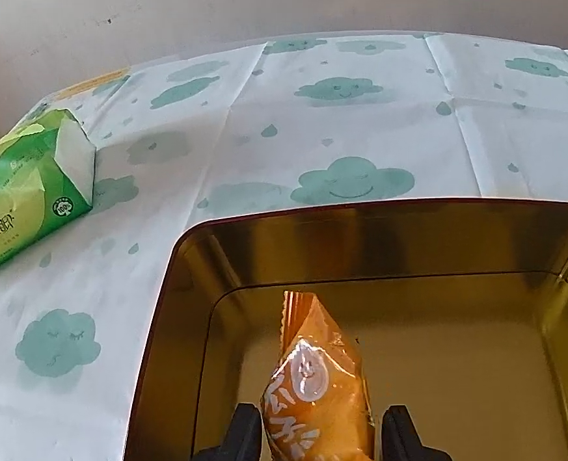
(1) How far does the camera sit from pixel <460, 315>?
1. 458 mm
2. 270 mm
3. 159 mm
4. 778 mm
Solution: 3
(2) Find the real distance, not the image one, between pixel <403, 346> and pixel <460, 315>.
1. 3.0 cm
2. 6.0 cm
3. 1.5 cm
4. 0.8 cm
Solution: 1
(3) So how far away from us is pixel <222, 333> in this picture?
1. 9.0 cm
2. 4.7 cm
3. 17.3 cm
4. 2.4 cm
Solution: 3
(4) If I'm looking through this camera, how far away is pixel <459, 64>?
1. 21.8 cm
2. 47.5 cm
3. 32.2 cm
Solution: 3
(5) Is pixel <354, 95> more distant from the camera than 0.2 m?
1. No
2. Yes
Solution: 2
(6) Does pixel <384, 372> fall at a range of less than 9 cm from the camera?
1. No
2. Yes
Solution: 1
